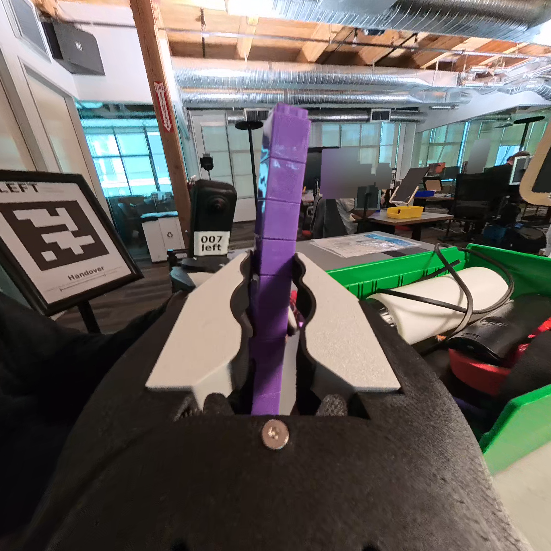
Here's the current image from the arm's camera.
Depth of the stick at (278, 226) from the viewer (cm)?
Estimated at 12.4 cm.
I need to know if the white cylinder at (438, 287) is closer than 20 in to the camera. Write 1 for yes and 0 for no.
1
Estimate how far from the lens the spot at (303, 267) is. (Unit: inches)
It's about 4.6 in away.
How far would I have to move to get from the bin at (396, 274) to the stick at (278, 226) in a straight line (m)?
About 0.281 m.
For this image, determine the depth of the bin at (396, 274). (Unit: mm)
Roughly 340 mm.
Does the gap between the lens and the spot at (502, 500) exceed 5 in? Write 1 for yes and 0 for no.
1
